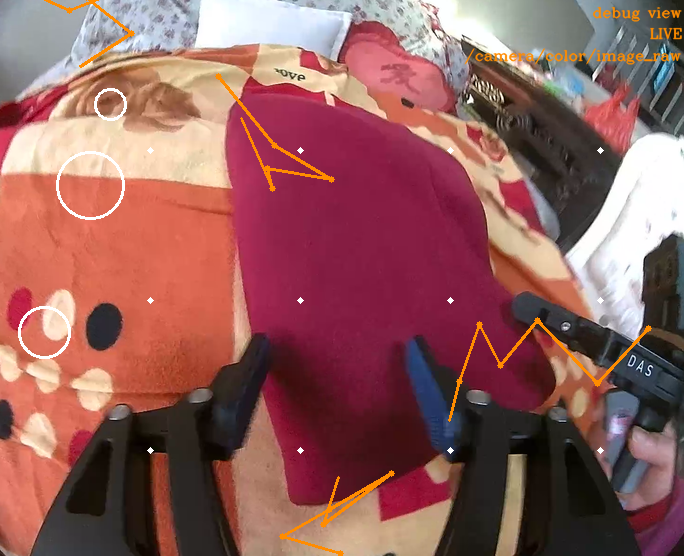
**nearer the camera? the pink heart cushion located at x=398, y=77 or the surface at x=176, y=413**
surface at x=176, y=413

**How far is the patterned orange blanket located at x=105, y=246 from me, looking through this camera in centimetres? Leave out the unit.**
15.5

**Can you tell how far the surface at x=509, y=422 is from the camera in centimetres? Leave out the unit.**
7.0

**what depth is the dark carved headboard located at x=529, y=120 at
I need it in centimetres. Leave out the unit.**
82.5

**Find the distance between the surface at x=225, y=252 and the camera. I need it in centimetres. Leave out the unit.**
18.0

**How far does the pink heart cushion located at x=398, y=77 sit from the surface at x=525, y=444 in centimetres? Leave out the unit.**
86.7

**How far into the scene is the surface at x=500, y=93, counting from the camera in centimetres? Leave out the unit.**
90.3

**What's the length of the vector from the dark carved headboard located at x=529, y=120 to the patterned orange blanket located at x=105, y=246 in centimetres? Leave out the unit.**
126.4

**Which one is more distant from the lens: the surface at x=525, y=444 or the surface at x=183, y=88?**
surface at x=183, y=88

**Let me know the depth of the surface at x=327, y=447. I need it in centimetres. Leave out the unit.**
12.1

